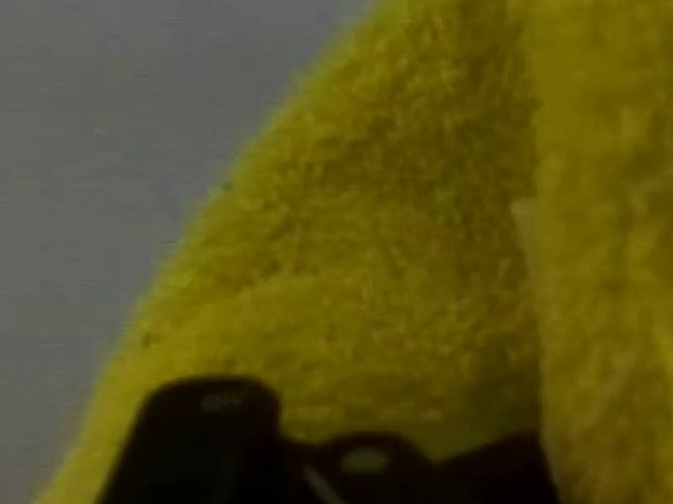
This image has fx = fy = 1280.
Prompt: Find the depth of pixel (143, 237).
A. 0.432 metres
B. 0.264 metres
Response: A

Prompt: Pixel (23, 452) and pixel (493, 417): which is further from the camera?
A. pixel (23, 452)
B. pixel (493, 417)
Response: A

Prompt: distance camera pixel (473, 414)
A. 0.141 metres
B. 0.226 metres
C. 0.361 metres
D. 0.577 metres
Response: A

Prompt: Which sits closer to the camera, pixel (13, 11) or pixel (219, 489), in this frame?
A. pixel (219, 489)
B. pixel (13, 11)
Response: A

Prompt: Quick one: depth of pixel (148, 487)?
A. 0.920 metres
B. 0.231 metres
C. 0.461 metres
D. 0.116 metres
Response: D

